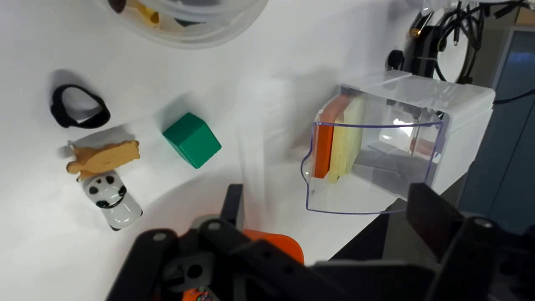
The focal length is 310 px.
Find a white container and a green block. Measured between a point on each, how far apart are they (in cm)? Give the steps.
White container: pixel (470, 130), depth ≈ 34.4 cm
Green block: pixel (192, 139), depth ≈ 24.6 cm
Offset across the image ≈ 28.7 cm
Depth offset = 34.4 − 24.6 = 9.8 cm
Straight-line distance = √(offset across the image² + depth offset²) = √(28.7² + 9.8²) = 30.3 cm
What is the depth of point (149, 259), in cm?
9.5
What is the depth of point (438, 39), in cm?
45.5
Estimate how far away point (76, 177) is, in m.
0.224
